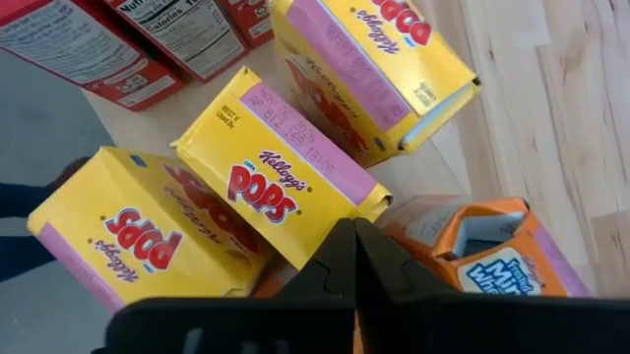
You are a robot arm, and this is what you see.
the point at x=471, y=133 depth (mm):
375
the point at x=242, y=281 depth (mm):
118
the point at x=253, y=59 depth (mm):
232
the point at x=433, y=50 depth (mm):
107
